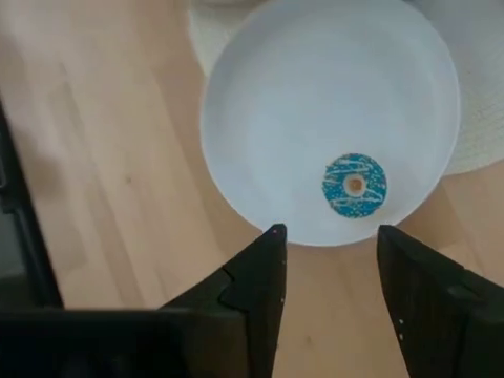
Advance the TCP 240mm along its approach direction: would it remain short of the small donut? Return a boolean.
false
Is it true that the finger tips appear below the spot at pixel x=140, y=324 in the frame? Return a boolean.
false
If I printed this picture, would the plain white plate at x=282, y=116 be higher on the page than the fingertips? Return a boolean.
true
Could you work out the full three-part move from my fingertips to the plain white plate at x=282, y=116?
left by 28mm, then up by 13mm, then forward by 189mm
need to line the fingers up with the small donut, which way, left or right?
right
